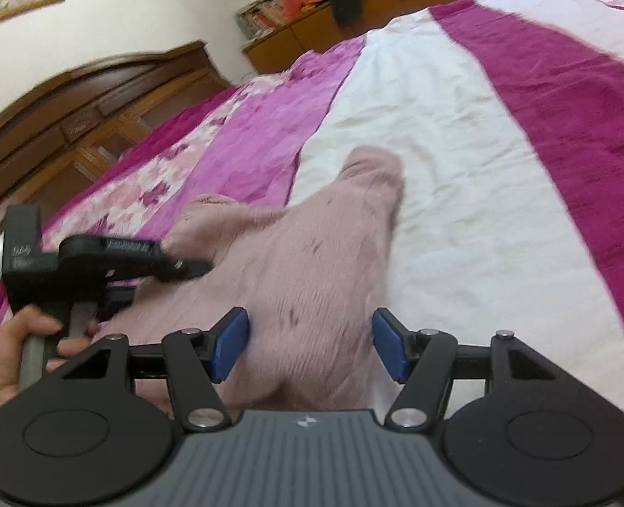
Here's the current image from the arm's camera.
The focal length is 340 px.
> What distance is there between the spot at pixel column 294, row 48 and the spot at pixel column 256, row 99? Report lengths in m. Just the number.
1.405
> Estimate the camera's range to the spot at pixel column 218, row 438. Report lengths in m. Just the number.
0.052
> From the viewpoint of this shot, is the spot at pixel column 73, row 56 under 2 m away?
Yes.
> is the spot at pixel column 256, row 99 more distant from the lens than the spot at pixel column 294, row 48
No.
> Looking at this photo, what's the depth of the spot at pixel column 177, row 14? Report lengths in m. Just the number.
1.653
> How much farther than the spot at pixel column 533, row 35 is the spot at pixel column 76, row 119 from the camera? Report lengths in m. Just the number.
0.622
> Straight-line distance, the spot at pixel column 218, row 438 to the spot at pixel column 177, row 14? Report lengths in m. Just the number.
2.370
